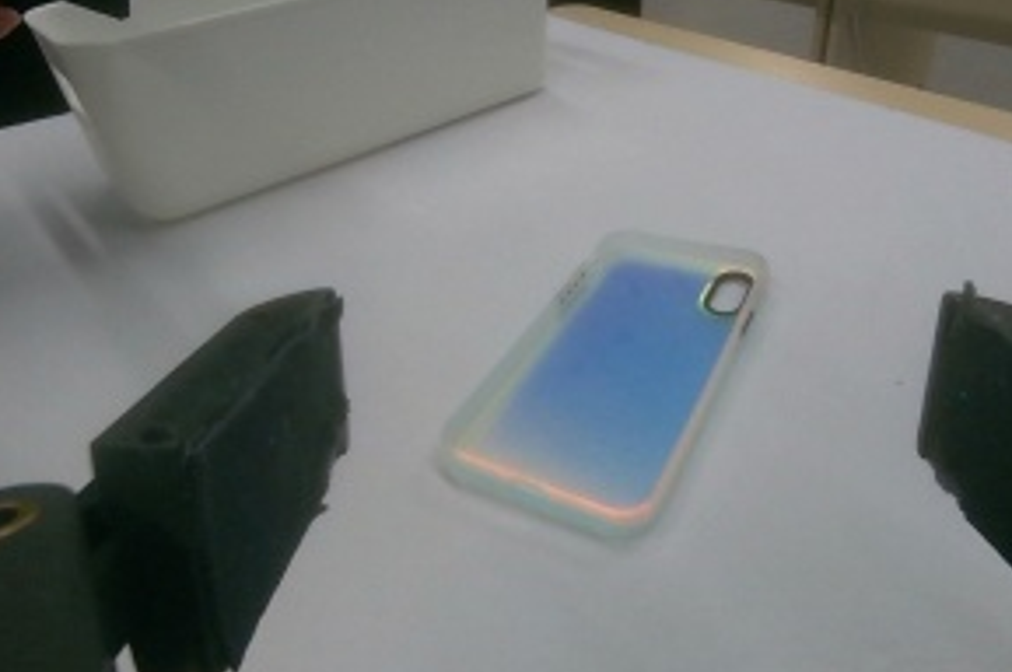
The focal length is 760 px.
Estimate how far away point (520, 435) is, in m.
0.251
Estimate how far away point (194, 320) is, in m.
0.306
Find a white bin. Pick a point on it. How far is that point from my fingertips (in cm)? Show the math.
Where the fingertips would meet: pixel (622, 324), depth ≈ 11.2 cm
White bin: pixel (295, 54), depth ≈ 38.3 cm
Forward = object depth − fingertip depth = 38.3 − 11.2 = 27.1 cm
Right of the fingertips ≈ -14.3 cm
Down from the fingertips ≈ -12.0 cm
Total distance = √(forward² + right² + down²) = √(27.1² + (-14.3)² + (-12.0)²) = 32.9 cm
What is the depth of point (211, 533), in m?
0.063
